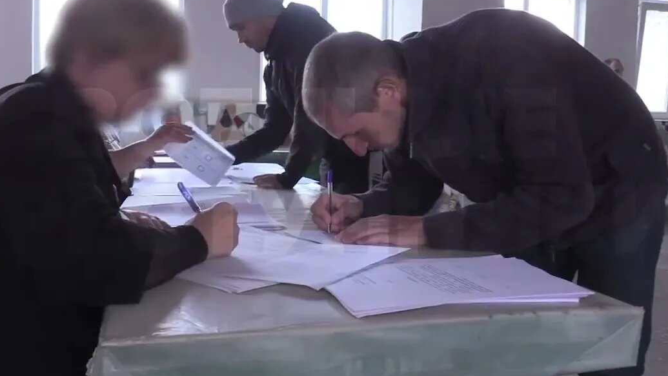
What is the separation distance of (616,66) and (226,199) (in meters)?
4.81

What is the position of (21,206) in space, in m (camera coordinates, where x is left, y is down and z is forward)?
(0.36, 0.02, 0.74)

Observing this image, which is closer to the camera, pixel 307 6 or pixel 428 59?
pixel 428 59

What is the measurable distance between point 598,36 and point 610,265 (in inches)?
187

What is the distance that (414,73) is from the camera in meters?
1.17

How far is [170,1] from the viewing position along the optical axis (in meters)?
0.86

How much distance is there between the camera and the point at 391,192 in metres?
1.53

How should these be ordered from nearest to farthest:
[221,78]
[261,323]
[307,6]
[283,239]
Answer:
[261,323] → [283,239] → [307,6] → [221,78]

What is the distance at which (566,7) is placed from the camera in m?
5.70

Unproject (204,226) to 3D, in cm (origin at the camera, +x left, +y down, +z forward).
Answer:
(19, 6, 95)

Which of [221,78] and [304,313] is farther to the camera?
[221,78]

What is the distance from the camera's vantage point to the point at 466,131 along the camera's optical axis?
3.99 ft

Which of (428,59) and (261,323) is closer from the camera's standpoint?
(261,323)

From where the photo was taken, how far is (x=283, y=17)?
2432mm

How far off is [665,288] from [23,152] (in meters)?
3.77

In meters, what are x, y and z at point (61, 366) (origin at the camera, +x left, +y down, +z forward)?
(0.36, 0.23, 0.85)

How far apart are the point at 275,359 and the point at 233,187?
1.35 metres

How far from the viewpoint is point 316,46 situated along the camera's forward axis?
3.92ft

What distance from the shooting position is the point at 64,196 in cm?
75

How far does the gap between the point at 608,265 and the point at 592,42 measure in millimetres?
4728

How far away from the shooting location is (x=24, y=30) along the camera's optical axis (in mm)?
4066

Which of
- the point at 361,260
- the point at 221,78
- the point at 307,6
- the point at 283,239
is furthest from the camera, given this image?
the point at 221,78

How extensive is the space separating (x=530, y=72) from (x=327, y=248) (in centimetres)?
45
